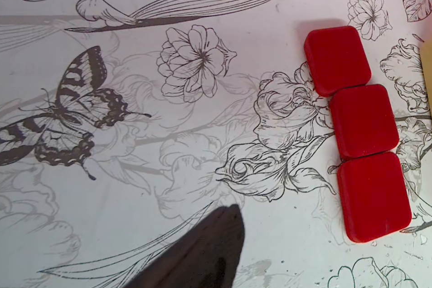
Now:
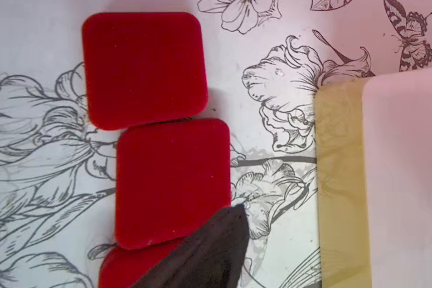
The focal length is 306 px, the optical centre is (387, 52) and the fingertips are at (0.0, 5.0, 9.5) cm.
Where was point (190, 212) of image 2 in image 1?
[378, 138]
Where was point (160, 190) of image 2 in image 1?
[360, 124]
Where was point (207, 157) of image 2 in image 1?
[380, 104]
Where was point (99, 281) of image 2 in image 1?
[337, 185]
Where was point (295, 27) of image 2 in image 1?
[402, 33]
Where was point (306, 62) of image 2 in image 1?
[413, 54]
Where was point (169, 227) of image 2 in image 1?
[371, 144]
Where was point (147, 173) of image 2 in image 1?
[352, 114]
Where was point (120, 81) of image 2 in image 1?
[328, 65]
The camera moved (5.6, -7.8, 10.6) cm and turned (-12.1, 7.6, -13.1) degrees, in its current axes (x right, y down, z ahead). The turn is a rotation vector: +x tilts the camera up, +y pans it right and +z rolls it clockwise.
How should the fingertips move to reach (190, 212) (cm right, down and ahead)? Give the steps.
Same point in image 1: (378, 138)
Lens distortion: small
Without the rotation = (378, 138) rotated by (12.1, -7.6, 13.1) degrees = (326, 64)
Disparity in y = 64 - 212 = -148 px
Pixels from centre = 64 - 52 = 12 px
Depth = (focal length * move down - pixels from centre * move ahead) / disparity = (306 * (-7.8) - 12 * 10.6) / (-148) = (-2386.8 - 127.2) / (-148) = -2514 / (-148) = 17.0 cm
Right of the camera ≈ -10.9 cm
Down from the camera ≈ 8.3 cm
Offset = (right, down, depth) - fingertips = (-10.9, 8.3, 17.0) - (0.0, 5.0, 9.5) = (-10.9, 3.3, 7.5) cm
Is that point where the fingertips would close? no
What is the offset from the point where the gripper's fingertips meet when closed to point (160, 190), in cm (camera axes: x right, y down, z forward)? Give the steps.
Same point in image 1: (360, 124)
Lens distortion: small
Without the rotation = (360, 124) rotated by (12.1, -7.6, 13.1) degrees = (311, 47)
Disparity in x = 311 - 160 = 151 px
Pixels from centre = 311 - 387 = -76 px
Depth = (focal length * move right - pixels from centre * move ahead) / disparity = (306 * 5.6 - (-76) * 10.6) / 151 = (1713.6 - (-805.6)) / 151 = 2519.2 / 151 = 16.7 cm
Right of the camera ≈ -12.3 cm
Down from the camera ≈ 7.0 cm
Offset = (right, down, depth) - fingertips = (-12.3, 7.0, 16.7) - (0.0, 5.0, 9.5) = (-12.3, 2.0, 7.2) cm
Is that point where the fingertips would close? no
